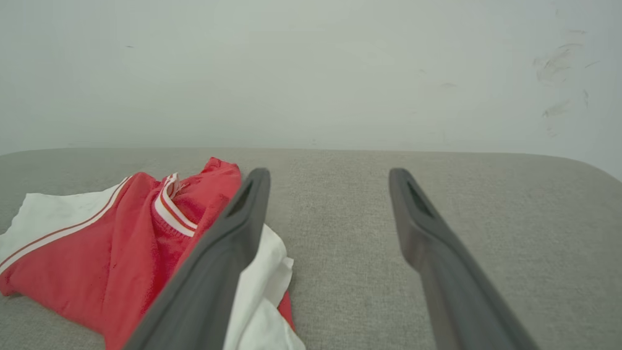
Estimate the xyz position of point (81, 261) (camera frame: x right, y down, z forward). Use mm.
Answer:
(-196, 74, 265)

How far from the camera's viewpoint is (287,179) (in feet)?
1.297

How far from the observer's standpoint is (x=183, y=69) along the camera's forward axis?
2.076ft

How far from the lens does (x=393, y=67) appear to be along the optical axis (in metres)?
0.559

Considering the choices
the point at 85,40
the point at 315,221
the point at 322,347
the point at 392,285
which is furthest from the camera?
the point at 85,40

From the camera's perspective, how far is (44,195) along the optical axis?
381 mm

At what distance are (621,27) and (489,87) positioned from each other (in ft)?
0.770

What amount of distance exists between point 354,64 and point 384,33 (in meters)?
0.078

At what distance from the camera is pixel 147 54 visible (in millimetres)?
630

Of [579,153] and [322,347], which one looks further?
[579,153]

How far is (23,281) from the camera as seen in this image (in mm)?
252

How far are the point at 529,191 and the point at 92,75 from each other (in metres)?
0.859

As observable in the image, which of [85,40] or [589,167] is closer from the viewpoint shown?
[589,167]

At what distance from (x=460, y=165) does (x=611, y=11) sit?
405 mm

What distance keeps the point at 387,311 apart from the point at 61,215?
0.371 meters

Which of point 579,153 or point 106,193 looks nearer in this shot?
point 106,193

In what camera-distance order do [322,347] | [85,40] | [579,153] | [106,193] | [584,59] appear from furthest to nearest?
[85,40] > [579,153] > [584,59] > [106,193] > [322,347]

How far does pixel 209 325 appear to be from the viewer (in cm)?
6.6

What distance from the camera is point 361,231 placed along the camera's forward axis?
0.977 ft

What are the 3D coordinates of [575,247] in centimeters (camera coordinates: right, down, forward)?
(24.9, 6.8, 26.7)

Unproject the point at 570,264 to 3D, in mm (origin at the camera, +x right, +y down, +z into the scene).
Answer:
(227, 79, 249)

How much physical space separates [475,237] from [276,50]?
482 mm

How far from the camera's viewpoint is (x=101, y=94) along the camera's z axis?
0.695 metres
